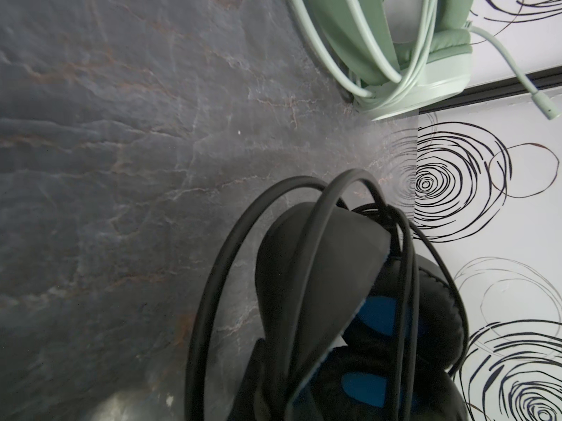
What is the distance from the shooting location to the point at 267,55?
0.480ft

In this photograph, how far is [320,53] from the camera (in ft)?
0.559

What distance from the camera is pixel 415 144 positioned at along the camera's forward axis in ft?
2.072

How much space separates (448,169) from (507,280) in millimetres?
280

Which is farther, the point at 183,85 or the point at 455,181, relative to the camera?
the point at 455,181

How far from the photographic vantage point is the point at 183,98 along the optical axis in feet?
0.335

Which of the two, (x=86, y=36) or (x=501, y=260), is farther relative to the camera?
(x=501, y=260)

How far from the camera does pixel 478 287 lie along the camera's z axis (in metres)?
0.571

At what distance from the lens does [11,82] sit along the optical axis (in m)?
0.062

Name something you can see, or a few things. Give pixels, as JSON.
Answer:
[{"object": "black headset", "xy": [322, 273]}]

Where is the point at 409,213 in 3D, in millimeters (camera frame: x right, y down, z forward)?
(314, 7, 585)

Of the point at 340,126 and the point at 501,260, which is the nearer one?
the point at 340,126

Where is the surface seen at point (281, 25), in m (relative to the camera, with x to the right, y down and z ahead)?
(0.000, -0.115, 0.158)

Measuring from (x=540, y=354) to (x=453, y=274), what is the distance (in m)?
0.195

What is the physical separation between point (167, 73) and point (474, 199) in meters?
0.740

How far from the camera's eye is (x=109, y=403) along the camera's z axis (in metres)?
0.079

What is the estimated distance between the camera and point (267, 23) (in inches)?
5.74
